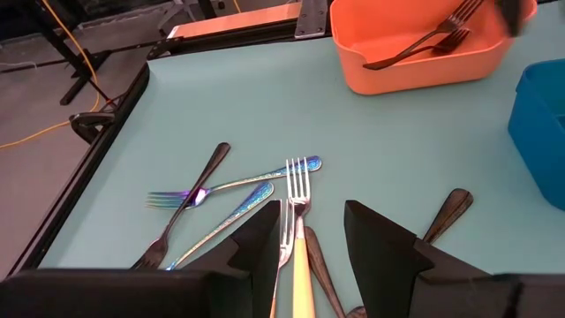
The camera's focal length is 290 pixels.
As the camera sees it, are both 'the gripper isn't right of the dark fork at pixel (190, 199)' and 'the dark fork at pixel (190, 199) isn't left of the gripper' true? no
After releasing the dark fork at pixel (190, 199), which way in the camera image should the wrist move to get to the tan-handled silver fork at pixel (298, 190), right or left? right
